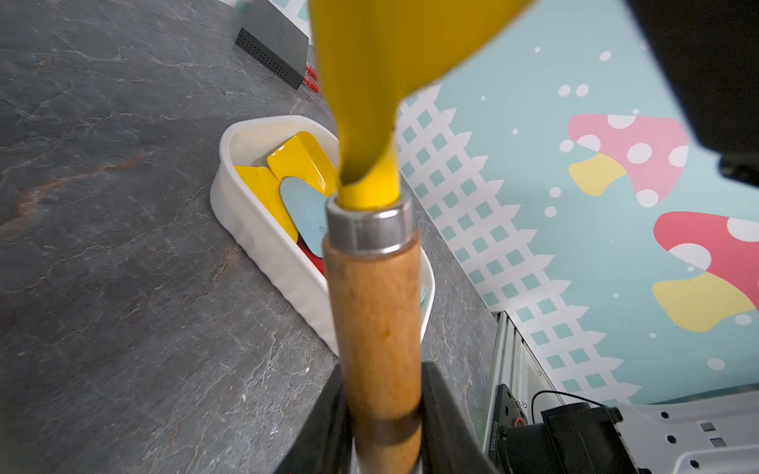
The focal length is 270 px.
In the approach direction, what's the distance between the fingertips and the white storage box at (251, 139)?
1) 5 inches
2) 7 inches
=> 2
how far left or right do the fingers have to go to be in line with the white storage box
1) 5 inches left
2) 5 inches right
=> 1
